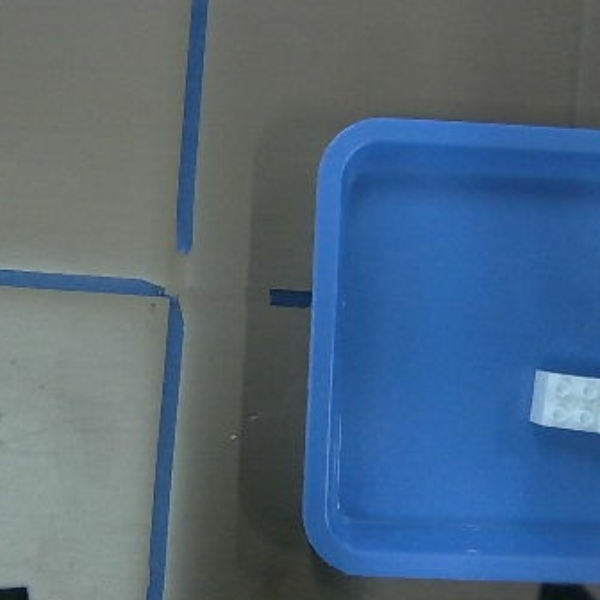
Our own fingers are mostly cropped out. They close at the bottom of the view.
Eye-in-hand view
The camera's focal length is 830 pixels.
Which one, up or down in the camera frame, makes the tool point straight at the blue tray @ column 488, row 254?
Up in the wrist-cam view.
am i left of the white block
yep
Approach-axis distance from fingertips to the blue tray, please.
14.4 inches.
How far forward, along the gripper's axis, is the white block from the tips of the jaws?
13.3 inches from the fingertips.
